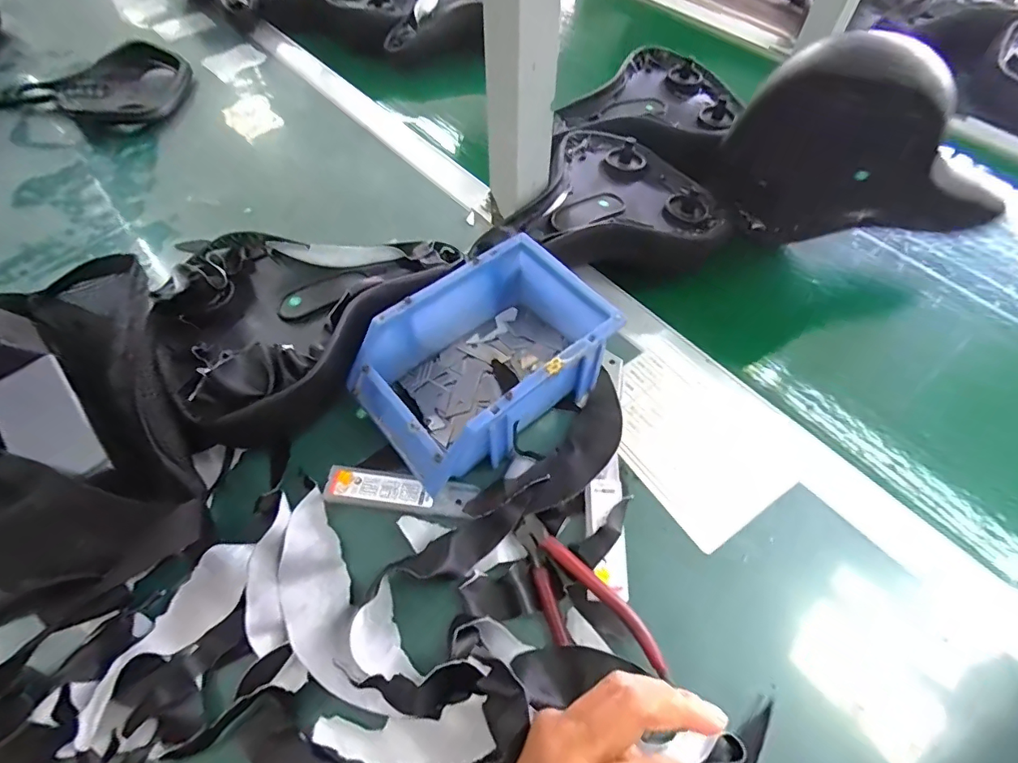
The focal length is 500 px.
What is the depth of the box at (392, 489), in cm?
35.9
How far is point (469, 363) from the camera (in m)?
0.345
